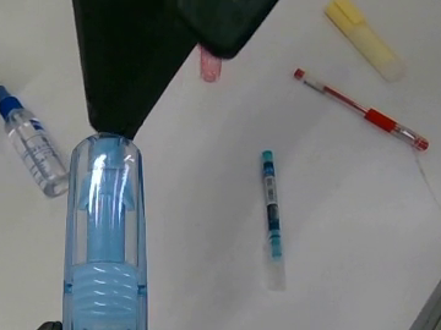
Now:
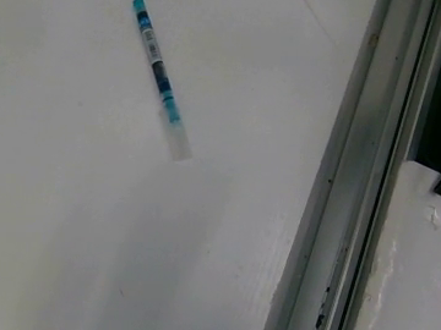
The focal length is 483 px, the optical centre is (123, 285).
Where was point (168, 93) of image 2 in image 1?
[276, 232]
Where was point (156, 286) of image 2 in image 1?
out of view
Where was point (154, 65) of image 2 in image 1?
[269, 206]
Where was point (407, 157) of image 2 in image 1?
out of view
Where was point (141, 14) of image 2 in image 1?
[267, 163]
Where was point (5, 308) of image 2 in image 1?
out of view
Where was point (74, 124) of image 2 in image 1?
[187, 239]
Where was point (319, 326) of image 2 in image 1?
out of view
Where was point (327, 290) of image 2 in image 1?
out of view
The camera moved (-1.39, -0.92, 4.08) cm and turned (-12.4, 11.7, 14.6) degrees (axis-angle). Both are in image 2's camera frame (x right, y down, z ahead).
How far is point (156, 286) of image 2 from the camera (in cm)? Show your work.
Same point in image 1: out of view, so can't triangulate
Estimated depth ≈ 35.4 cm
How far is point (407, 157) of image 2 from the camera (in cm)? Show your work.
Same point in image 1: out of view, so can't triangulate
Estimated depth ≈ 39.8 cm
